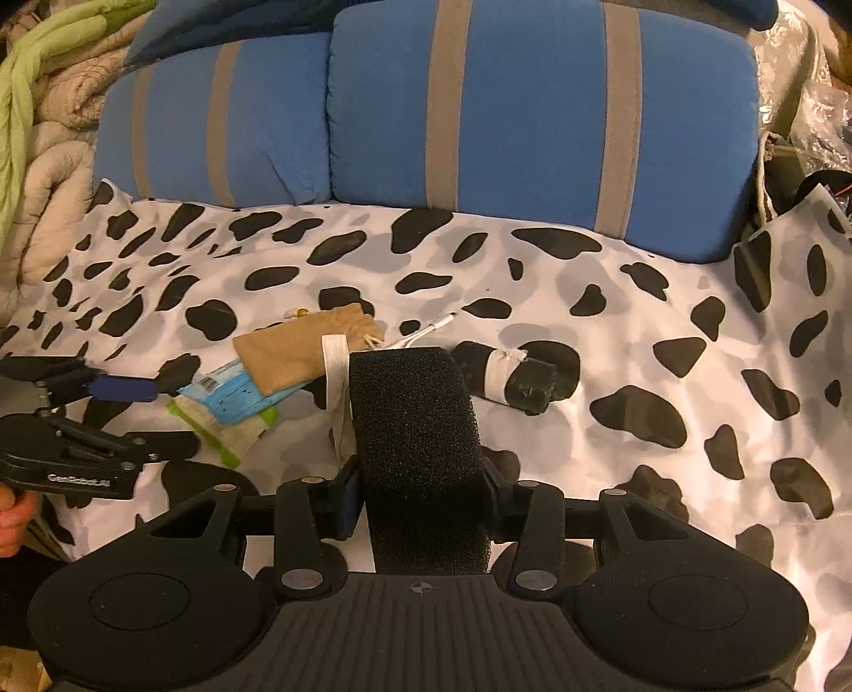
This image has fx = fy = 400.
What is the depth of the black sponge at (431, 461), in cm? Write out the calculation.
True size ≈ 3.5 cm
Opposite edges: (361, 471), (481, 455)
Size in the image = √((481 − 361)² + (471 − 455)²) = 121 px
Distance from the camera = focal length × true size / size in the image = 400 × 3.5 / 121 = 11.6 cm
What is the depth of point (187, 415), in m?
0.32
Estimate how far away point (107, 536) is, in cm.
24.8
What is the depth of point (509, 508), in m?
0.09
